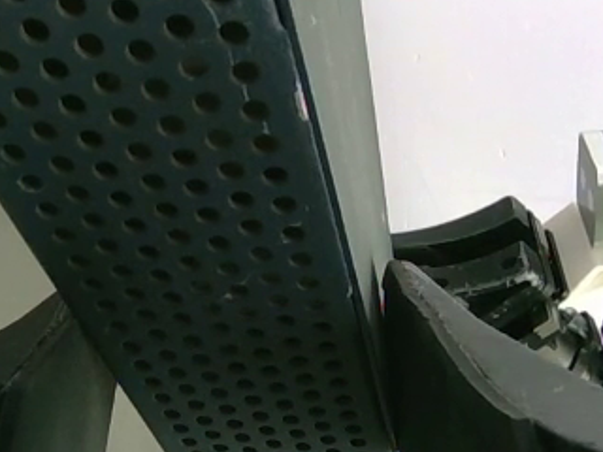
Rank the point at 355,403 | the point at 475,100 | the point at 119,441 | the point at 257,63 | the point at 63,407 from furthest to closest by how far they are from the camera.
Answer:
the point at 475,100, the point at 119,441, the point at 355,403, the point at 63,407, the point at 257,63

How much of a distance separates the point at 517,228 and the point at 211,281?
0.278 meters

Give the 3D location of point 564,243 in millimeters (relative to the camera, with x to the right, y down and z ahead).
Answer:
(123, 8, 357)

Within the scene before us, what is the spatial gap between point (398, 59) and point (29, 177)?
0.852m

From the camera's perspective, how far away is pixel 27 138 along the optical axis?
8.5 centimetres

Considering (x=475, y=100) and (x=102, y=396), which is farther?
(x=475, y=100)

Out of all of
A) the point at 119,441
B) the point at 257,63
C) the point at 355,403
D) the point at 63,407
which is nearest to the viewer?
the point at 257,63

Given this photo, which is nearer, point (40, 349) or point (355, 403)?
point (40, 349)

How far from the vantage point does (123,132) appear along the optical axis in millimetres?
84

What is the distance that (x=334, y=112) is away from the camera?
0.341 feet

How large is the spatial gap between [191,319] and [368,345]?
1.08 inches

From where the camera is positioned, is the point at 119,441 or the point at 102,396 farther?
the point at 119,441

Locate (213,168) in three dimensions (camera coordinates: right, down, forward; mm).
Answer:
(-11, -7, 88)

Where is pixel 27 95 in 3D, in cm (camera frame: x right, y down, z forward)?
(-3.1, -1.5, 8.1)

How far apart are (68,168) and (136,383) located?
0.153 feet

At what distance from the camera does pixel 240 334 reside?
0.366ft

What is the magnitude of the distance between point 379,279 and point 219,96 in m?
0.070

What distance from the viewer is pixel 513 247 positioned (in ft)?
1.114

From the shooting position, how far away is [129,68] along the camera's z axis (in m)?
0.078

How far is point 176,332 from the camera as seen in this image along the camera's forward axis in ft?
0.365

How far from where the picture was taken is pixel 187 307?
0.351ft

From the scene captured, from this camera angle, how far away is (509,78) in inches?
34.75
